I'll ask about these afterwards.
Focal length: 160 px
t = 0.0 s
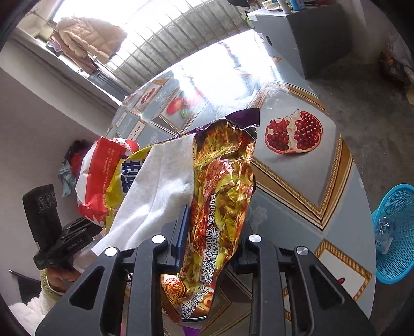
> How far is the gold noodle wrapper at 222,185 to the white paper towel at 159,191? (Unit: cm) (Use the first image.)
7.3 cm
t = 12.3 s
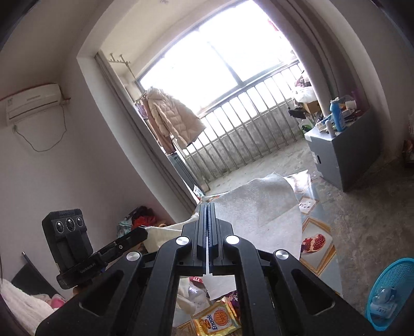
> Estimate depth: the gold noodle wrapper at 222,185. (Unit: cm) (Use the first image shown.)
9.6 cm
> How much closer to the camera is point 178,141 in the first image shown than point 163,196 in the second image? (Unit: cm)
137.5 cm
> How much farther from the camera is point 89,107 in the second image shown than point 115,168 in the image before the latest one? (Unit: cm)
98.3 cm
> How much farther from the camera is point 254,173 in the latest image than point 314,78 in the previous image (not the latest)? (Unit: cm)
193.4 cm
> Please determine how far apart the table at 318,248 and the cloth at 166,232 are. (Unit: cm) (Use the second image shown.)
33.4 cm
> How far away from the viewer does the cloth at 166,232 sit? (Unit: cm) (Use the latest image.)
19.2 cm
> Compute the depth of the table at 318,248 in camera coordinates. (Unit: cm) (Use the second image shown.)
26.6 cm
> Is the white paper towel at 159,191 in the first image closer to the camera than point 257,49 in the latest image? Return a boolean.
true
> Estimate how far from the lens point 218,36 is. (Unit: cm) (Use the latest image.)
189.9 cm
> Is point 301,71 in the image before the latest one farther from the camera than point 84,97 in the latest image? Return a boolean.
false
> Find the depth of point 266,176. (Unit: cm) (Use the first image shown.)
13.9 cm
